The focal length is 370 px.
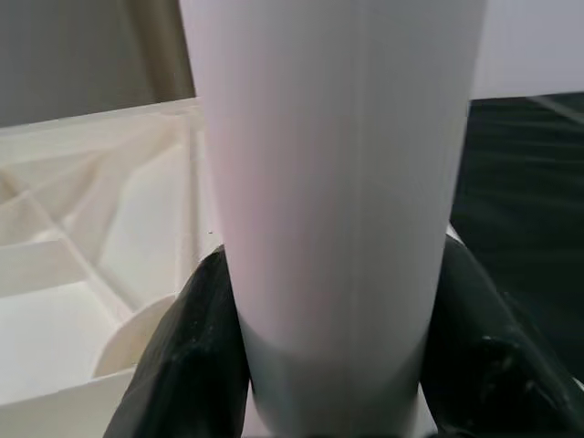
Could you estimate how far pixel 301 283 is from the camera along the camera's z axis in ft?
0.177

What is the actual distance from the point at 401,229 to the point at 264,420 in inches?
1.87

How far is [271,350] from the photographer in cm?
6.0

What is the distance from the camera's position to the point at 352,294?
0.054m

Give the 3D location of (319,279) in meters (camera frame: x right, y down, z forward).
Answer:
(0.004, 0.010, 0.053)

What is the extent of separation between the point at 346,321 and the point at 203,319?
0.076 ft

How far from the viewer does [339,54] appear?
47 mm

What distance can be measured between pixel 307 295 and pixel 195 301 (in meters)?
0.021

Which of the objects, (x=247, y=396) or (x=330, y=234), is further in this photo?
(x=247, y=396)

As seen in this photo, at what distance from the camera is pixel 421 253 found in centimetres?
5.5

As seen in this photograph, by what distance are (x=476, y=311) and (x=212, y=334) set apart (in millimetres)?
42

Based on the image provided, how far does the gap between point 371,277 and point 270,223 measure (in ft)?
0.055

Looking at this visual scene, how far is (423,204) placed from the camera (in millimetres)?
53

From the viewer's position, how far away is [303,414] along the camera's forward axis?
0.214ft

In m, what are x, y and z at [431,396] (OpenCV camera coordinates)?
(0.024, 0.032, 0.064)

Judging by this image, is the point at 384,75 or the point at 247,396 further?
the point at 247,396

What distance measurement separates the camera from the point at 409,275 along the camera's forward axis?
5.5 centimetres

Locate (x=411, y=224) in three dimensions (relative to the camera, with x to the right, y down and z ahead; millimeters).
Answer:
(17, 2, 53)

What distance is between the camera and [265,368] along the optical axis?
6.3 cm
